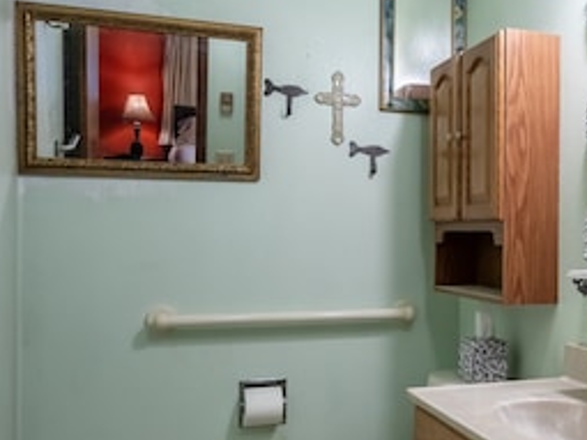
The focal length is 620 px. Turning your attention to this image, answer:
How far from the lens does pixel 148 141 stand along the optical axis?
2141 millimetres

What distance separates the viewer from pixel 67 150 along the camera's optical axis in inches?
82.1

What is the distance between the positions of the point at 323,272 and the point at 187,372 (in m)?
0.57

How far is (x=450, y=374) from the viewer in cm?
224

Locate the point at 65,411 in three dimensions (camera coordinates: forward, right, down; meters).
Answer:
(2.11, -0.71, 0.60)

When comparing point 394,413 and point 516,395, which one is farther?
point 394,413

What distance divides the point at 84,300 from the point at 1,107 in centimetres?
66

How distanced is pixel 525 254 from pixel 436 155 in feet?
1.78

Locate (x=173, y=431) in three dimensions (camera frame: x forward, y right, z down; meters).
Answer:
(2.18, -0.39, 0.71)

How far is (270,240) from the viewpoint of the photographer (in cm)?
224

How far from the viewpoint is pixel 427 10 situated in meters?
2.33

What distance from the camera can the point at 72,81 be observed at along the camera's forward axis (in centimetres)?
208

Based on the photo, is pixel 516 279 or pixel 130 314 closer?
pixel 516 279

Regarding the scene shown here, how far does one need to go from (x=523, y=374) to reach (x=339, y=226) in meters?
0.81

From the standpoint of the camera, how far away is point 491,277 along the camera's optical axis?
2.17 metres

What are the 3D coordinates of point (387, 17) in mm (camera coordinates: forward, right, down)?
(2291, 364, -765)

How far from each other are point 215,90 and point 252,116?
0.50ft

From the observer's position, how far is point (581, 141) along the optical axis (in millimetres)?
1714

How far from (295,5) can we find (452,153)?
2.57ft

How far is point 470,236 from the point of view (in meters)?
2.27
